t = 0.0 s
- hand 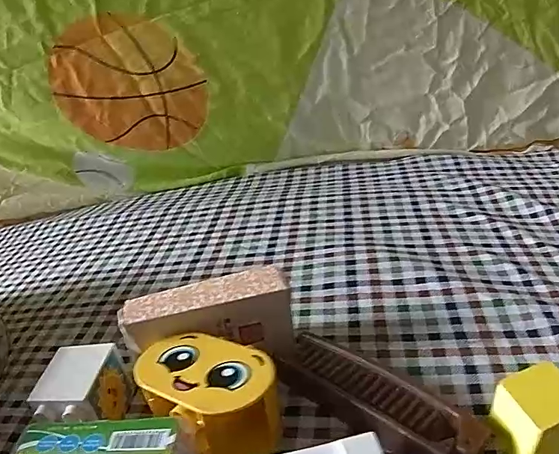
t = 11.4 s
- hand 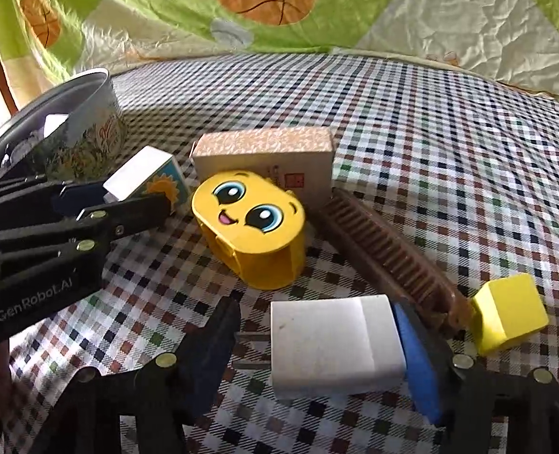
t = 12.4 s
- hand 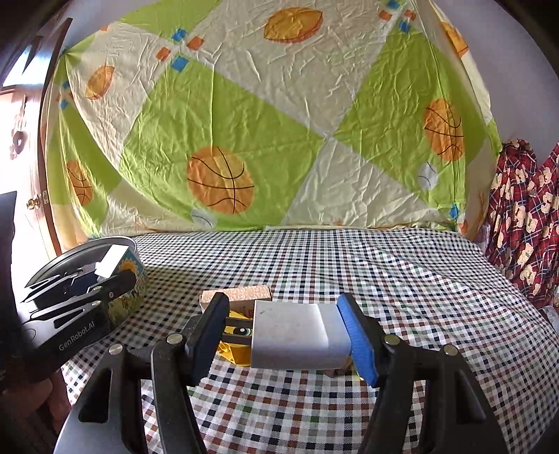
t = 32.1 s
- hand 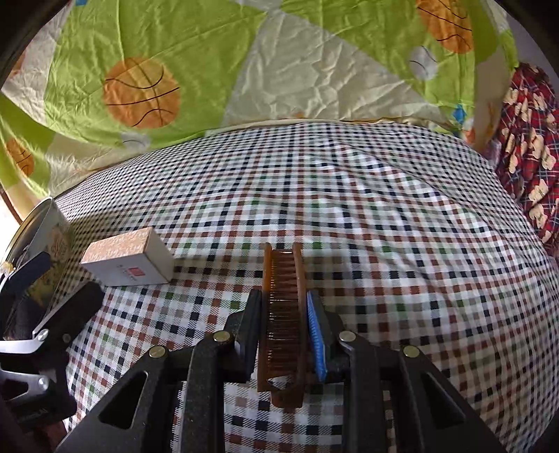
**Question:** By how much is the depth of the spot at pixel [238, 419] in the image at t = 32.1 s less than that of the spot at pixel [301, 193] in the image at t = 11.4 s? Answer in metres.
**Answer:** 0.076

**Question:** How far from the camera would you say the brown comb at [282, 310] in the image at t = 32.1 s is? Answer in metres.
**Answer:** 0.107

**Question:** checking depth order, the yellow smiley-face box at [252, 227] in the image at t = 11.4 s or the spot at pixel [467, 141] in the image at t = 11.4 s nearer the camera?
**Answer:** yellow smiley-face box at [252, 227] in the image at t = 11.4 s

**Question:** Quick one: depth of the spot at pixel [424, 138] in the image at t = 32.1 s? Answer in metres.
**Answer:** 0.253

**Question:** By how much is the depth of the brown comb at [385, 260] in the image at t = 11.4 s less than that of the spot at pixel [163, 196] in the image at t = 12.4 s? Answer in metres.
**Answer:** 0.346

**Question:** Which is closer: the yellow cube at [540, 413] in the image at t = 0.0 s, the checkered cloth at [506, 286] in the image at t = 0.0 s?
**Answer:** yellow cube

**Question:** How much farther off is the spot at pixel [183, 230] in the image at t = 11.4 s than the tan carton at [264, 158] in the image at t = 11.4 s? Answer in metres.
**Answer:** 0.024

